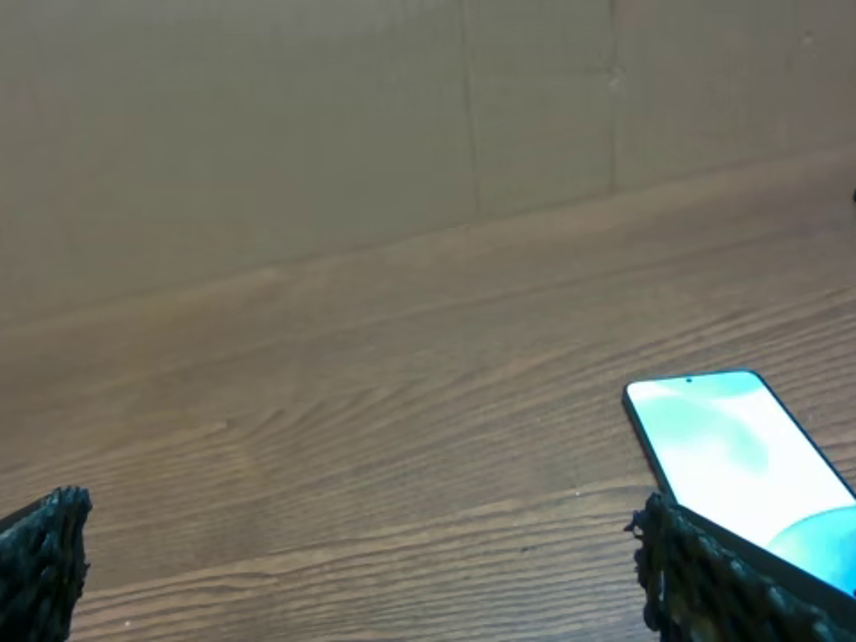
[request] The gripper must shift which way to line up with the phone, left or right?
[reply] With respect to the fingers, the phone is located on the right.
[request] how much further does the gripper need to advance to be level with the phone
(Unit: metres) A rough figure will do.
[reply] Along where the gripper points, the separation between its tips and the phone is 0.15 meters.
